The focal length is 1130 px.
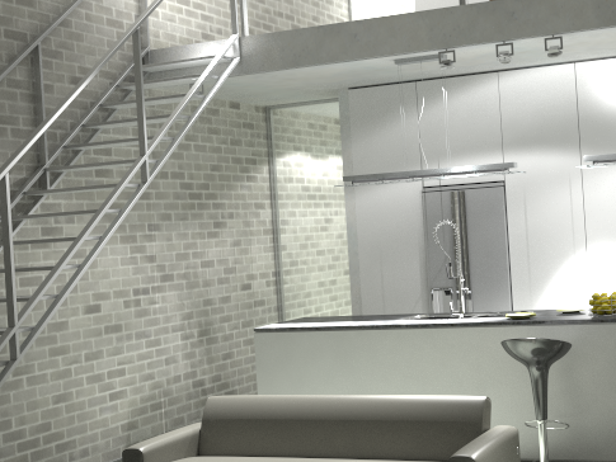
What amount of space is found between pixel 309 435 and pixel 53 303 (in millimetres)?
1747

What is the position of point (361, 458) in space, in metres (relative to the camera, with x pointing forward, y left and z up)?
(6.40, -0.30, -1.30)

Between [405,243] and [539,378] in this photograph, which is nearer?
[539,378]

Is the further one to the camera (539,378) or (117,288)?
(117,288)

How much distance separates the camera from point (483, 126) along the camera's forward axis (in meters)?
9.81

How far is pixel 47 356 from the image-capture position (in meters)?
8.19

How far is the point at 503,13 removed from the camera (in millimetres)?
8178

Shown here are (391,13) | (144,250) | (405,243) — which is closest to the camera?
(144,250)

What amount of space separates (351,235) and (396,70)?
172 centimetres

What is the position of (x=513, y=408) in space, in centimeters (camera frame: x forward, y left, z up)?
(780, -144, -124)

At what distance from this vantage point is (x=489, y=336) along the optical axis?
7.87 m

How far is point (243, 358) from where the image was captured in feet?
35.3

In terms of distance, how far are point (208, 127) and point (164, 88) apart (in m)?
0.84

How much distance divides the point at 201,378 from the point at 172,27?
3.12 m

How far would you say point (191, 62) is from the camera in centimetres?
909

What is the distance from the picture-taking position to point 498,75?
9.74 metres

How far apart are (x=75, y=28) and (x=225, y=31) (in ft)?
7.74

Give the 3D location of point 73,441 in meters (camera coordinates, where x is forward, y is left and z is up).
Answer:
(8.39, 1.73, -1.55)

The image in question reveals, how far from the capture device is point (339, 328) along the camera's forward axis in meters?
8.36

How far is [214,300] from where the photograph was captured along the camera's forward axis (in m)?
10.3

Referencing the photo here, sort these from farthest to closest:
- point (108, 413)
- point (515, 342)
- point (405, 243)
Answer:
point (405, 243) > point (108, 413) > point (515, 342)

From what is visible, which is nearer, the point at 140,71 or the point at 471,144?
the point at 140,71

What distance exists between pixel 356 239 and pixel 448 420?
4.26m
